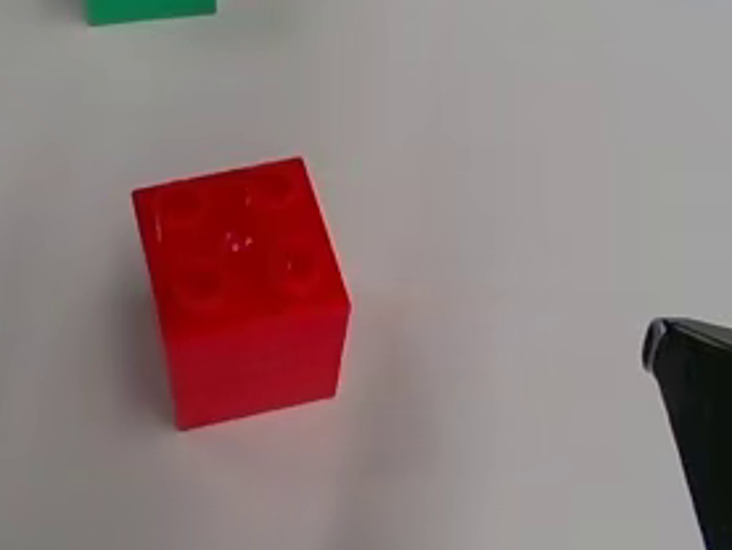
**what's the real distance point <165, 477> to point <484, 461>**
5.6 cm

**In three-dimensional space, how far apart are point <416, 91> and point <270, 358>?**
8.6 cm

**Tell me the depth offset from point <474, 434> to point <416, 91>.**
4.0 cm

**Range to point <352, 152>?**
22.1 cm

